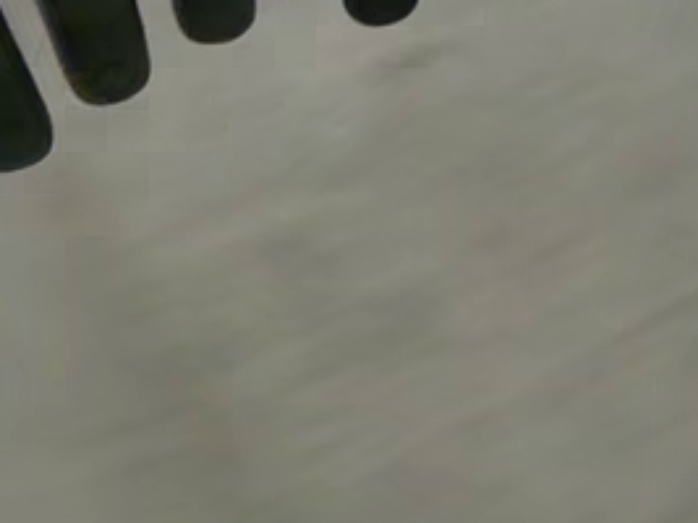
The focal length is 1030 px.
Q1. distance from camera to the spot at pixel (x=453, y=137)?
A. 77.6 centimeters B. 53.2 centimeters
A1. A

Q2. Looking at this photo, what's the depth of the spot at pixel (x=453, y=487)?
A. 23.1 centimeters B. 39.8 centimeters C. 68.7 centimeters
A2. C

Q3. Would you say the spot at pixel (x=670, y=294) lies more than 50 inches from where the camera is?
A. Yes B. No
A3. B

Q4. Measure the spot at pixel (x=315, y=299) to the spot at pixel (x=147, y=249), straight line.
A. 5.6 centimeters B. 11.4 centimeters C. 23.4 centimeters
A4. B

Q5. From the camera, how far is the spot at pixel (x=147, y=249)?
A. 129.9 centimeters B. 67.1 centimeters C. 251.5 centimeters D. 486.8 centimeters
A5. B

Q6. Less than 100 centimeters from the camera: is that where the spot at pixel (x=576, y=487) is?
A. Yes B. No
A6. A

